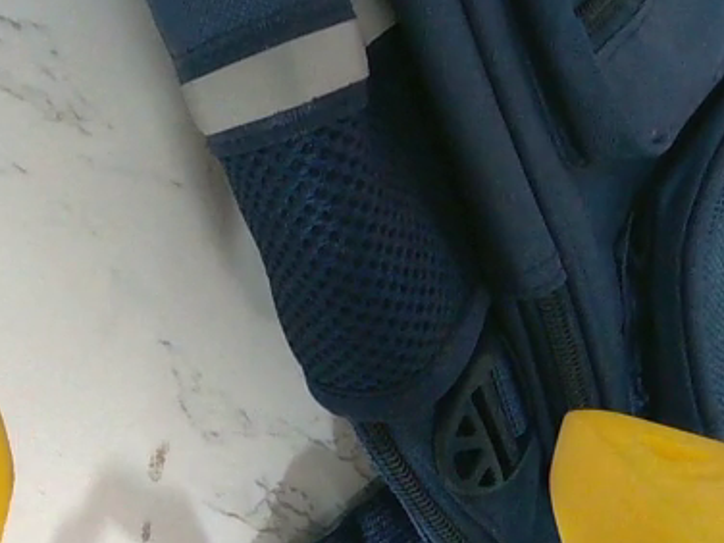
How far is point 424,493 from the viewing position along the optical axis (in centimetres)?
18.0

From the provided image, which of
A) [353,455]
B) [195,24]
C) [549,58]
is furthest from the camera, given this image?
[353,455]

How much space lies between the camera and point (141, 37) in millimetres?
169

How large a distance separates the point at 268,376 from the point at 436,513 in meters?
0.05

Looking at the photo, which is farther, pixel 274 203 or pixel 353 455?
pixel 353 455

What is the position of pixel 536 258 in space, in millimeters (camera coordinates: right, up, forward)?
(36, 3, 162)

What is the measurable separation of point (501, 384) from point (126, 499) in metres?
0.09

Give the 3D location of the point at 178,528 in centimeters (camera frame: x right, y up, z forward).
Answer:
(-4.3, -6.0, 17.8)

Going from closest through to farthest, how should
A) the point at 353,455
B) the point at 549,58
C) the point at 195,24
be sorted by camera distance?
1. the point at 195,24
2. the point at 549,58
3. the point at 353,455

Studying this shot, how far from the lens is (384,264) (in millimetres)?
141

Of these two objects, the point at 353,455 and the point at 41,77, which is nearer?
the point at 41,77

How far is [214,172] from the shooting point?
0.19 metres

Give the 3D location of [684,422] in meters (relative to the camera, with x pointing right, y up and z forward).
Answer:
(0.081, -0.038, 0.204)

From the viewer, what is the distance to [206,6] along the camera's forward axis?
4.67 inches

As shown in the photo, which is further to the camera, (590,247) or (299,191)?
(590,247)

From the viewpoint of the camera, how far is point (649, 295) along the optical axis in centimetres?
20.1

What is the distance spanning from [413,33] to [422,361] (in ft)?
0.21

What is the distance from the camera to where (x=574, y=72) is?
16.2cm

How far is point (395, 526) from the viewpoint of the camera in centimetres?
22.1

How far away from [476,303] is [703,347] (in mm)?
74

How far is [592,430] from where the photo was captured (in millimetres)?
90

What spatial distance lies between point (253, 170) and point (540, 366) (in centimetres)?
8.3

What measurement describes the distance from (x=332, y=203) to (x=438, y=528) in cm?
9.2
